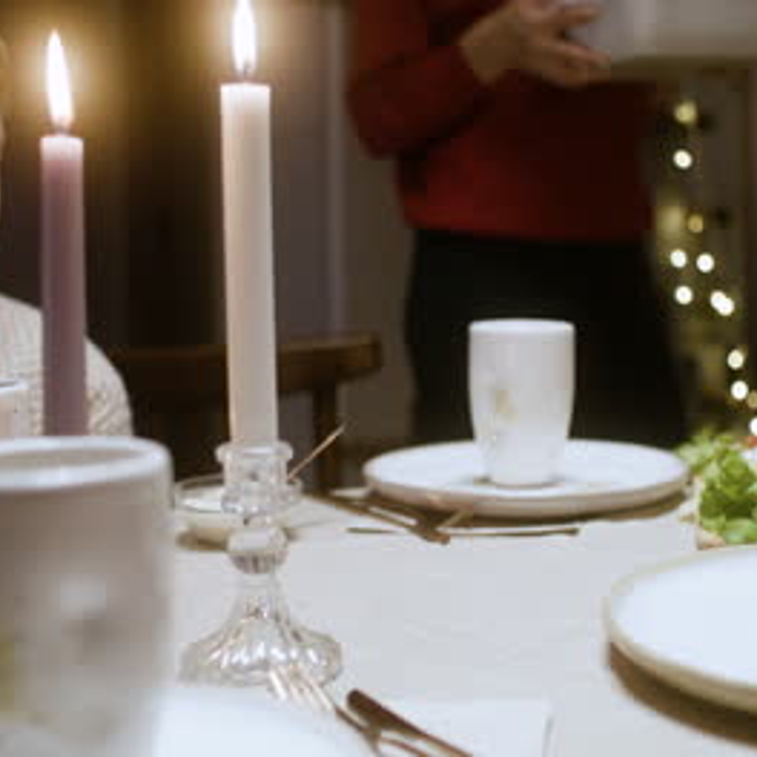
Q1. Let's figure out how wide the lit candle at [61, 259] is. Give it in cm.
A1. 1.9 cm

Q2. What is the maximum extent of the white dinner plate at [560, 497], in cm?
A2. 23.8 cm

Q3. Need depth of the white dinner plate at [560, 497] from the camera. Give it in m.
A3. 1.401 m

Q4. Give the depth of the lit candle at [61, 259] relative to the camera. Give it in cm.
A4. 95.8 cm

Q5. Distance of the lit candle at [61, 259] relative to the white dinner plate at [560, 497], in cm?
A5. 53.2 cm

